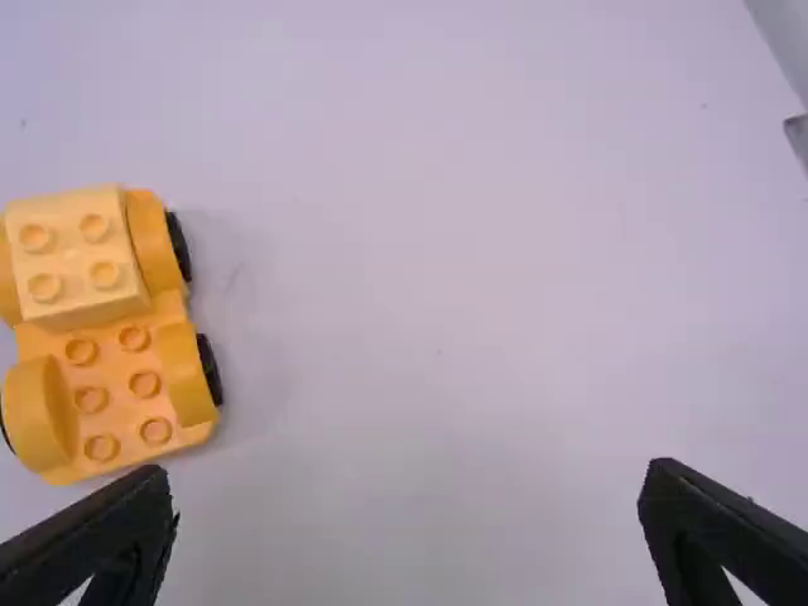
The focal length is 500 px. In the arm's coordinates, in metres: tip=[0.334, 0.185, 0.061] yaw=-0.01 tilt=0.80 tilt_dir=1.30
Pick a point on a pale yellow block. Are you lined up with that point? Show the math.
Pale yellow block: pixel (78, 259)
Going straight down, the gripper lands at: (341, 480)
Offset right in the image ≈ -0.088 m
Offset up in the image ≈ 0.064 m
Image right, in the arm's axes = (cos(yaw), sin(yaw)) = (cos(-0.01), sin(-0.01)) = (1.000, -0.010)
Image up, in the arm's axes = (-sin(yaw), cos(yaw)) = (0.010, 1.000)
Move = offset right · image right + offset up · image up = -0.088 · (1.000, -0.010) + 0.064 · (0.010, 1.000) = (-0.087, 0.065) m
Goal = tip + move = (0.334, 0.185) + (-0.087, 0.065) = (0.247, 0.250) m
Distance to move = √((-0.087)² + 0.065²) = 0.109 m
Lined up (within 0.02 m)? 0.109 ≥ 0.02, so no
